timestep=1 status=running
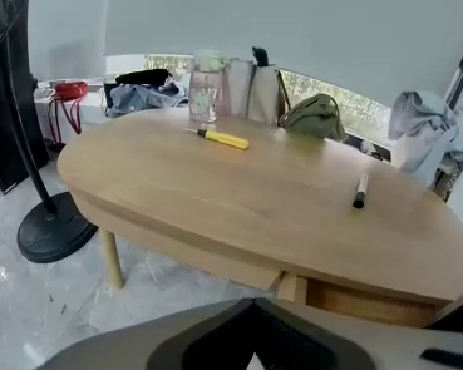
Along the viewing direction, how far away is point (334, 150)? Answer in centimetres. approximately 49.3 cm
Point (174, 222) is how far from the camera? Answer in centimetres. approximately 20.2 cm
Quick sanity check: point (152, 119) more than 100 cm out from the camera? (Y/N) N
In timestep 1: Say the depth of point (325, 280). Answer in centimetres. approximately 17.1 cm
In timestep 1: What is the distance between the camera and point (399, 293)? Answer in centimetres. approximately 14.8 cm
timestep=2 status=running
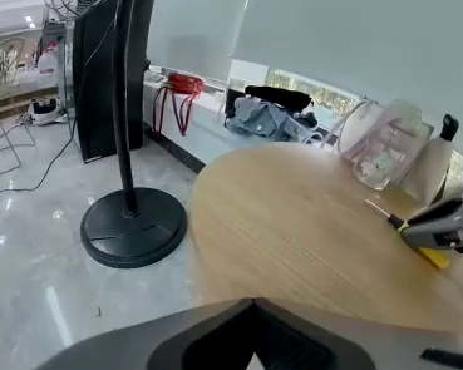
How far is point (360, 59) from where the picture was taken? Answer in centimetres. approximately 53.5 cm
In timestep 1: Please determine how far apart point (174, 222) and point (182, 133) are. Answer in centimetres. approximately 27.7 cm
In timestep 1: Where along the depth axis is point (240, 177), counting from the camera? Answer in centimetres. approximately 29.7 cm
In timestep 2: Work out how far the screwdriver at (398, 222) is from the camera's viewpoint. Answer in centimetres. approximately 21.3 cm
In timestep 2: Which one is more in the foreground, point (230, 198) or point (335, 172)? point (230, 198)
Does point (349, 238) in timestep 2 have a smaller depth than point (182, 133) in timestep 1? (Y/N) Y
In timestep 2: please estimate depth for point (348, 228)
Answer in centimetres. approximately 20.0 cm
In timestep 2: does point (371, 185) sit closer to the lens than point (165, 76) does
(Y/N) Y
